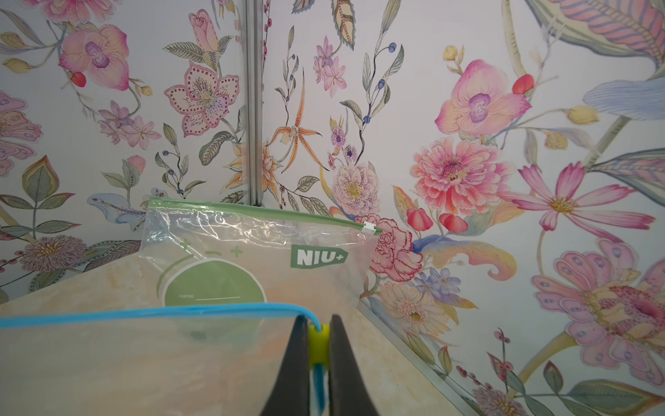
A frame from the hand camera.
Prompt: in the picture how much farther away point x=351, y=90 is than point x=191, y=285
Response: approx. 0.160 m

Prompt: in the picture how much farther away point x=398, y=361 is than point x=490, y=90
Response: approx. 0.165 m

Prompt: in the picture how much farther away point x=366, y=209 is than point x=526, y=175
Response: approx. 0.185 m

